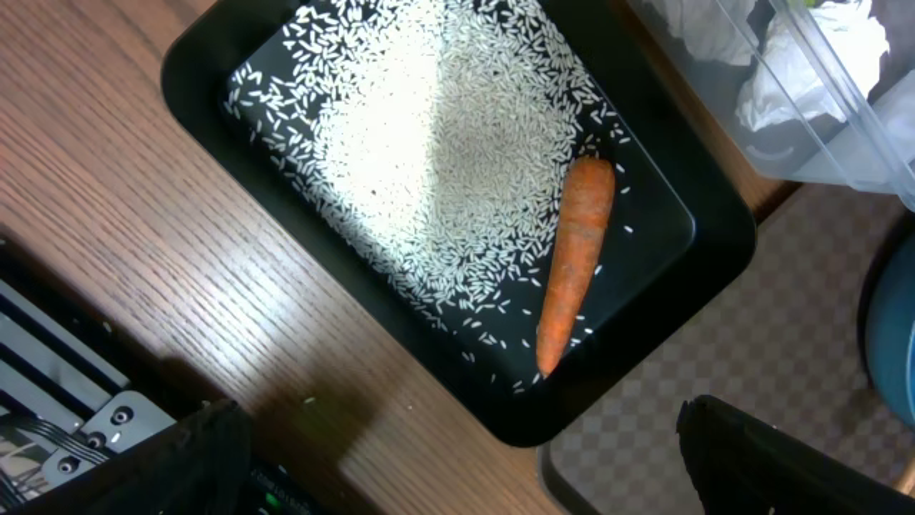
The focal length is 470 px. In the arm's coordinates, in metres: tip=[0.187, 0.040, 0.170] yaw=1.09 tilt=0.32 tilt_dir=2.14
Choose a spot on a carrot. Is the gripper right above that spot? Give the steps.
Carrot: pixel (589, 188)
Spot straight below the gripper: (410, 260)
Error right in the image ≈ 0.094 m
Error up in the image ≈ 0.042 m
Image right, in the arm's axes = (cos(yaw), sin(yaw)) = (cos(1.09), sin(1.09)) = (0.462, 0.887)
Image up, in the arm's axes = (-sin(yaw), cos(yaw)) = (-0.887, 0.462)
Move = error right × image right + error up × image up = 0.094 × (0.462, 0.887) + 0.042 × (-0.887, 0.462) = (0.006, 0.103) m
Goal = tip + move = (0.187, 0.040) + (0.006, 0.103) = (0.193, 0.143) m
Length of the move = √(0.006² + 0.103²) = 0.103 m
Lined up (within 0.02 m)? 0.103 ≥ 0.02, so no
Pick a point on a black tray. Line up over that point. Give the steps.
Black tray: pixel (684, 256)
Spot straight below the gripper: (410, 260)
Error right in the image ≈ 0.170 m
Error up in the image ≈ 0.000 m
Image right, in the arm's axes = (cos(yaw), sin(yaw)) = (cos(1.09), sin(1.09)) = (0.462, 0.887)
Image up, in the arm's axes = (-sin(yaw), cos(yaw)) = (-0.887, 0.462)
Move = error right × image right + error up × image up = 0.170 × (0.462, 0.887) + 0.000 × (-0.887, 0.462) = (0.079, 0.151) m
Goal = tip + move = (0.187, 0.040) + (0.079, 0.151) = (0.266, 0.191) m
Length of the move = √(0.079² + 0.151²) = 0.170 m
Lined up before moving (within 0.02 m)? 0.170 ≥ 0.02, so no
